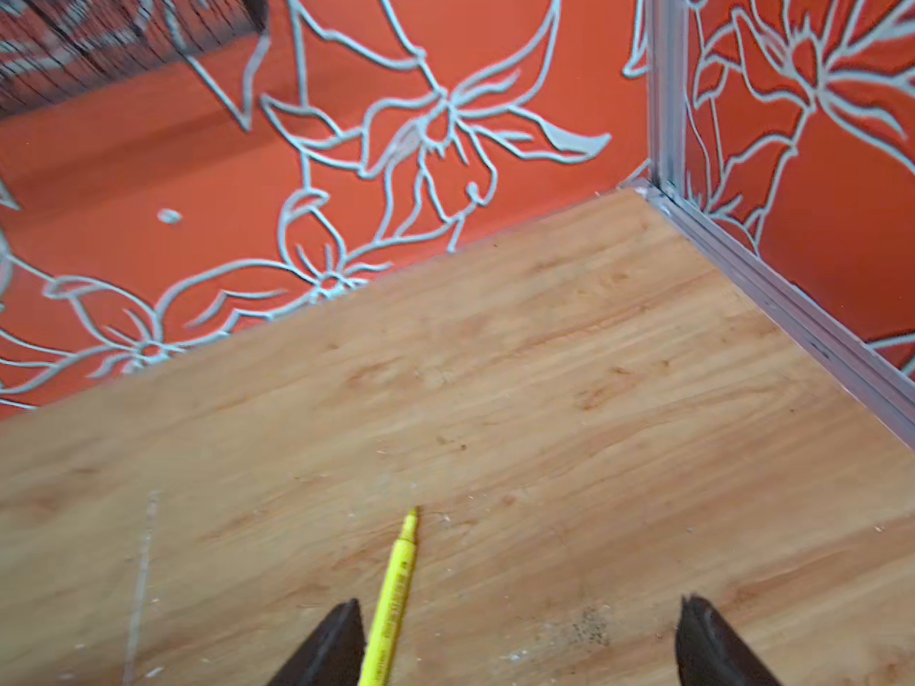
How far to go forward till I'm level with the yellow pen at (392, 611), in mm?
about 143 mm
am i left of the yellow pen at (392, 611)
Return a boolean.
false
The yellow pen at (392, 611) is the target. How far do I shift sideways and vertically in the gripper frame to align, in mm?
79 mm to the left, 190 mm down
